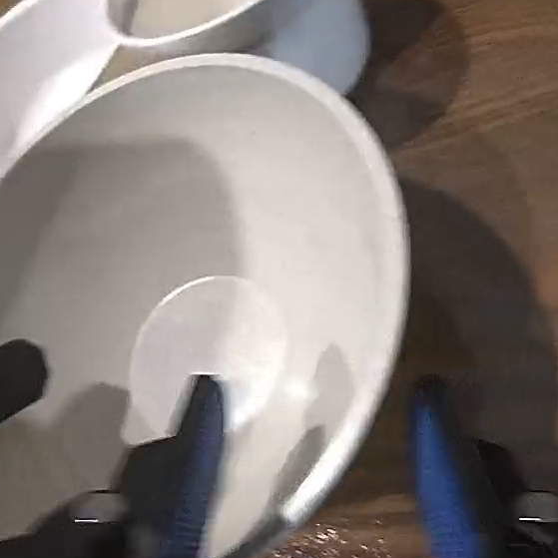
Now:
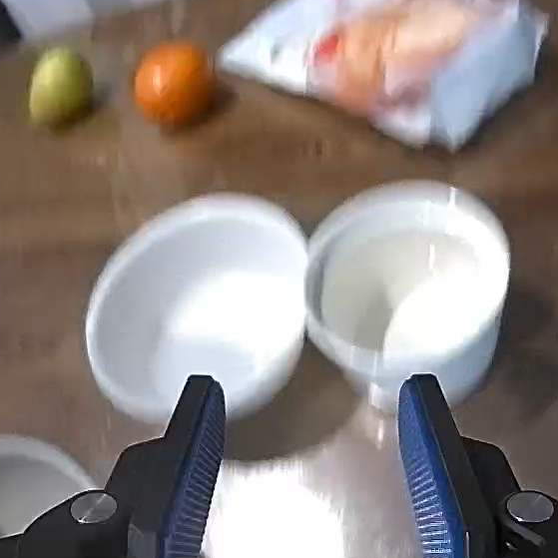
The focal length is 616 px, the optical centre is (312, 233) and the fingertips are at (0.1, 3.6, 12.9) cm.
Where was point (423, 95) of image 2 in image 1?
out of view
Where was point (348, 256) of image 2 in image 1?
out of view
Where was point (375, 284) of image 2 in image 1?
out of view
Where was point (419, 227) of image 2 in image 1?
out of view
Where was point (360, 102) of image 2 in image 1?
out of view
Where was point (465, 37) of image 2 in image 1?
out of view
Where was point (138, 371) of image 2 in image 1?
out of view
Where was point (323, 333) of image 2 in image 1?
[138, 42]
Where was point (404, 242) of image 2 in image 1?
out of view
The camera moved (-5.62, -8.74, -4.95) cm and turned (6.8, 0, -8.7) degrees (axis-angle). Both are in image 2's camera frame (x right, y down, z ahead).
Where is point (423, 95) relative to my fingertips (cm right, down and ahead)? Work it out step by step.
In image 1: out of view, so can't triangulate
Estimated depth ≈ 33.0 cm
Right of the camera ≈ 6.1 cm
Down from the camera ≈ -7.6 cm
From the fingertips = (right, down, depth) - fingertips = (6.1, -7.6, 33.0) - (0.1, 3.6, 12.9) = (6.0, -11.2, 20.1) cm
Is that point where the fingertips would close? no
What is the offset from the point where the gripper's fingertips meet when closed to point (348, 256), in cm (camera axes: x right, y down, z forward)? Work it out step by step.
In image 1: out of view, so can't triangulate
Estimated depth ≈ 27.3 cm
Right of the camera = (x - centre x) × depth / focal length = (348 - 312) × 27.3 / 616 = 1.6 cm
Down from the camera = (y - centre y) × depth / focal length = (256 - 233) × 27.3 / 616 = 1.0 cm
From the fingertips = (right, down, depth) - fingertips = (1.6, 1.0, 27.3) - (0.1, 3.6, 12.9) = (1.5, -2.6, 14.4) cm
Is that point where the fingertips would close? no
